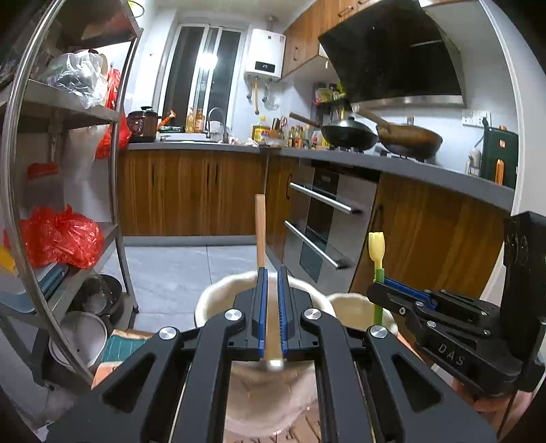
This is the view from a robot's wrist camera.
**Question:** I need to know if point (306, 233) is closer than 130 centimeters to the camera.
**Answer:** yes

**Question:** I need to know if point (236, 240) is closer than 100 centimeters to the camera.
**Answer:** no

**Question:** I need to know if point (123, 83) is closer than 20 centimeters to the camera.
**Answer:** no

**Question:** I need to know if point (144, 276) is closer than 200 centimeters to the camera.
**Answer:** yes

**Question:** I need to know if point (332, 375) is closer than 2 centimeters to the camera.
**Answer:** no

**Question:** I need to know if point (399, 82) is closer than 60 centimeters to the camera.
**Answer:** no

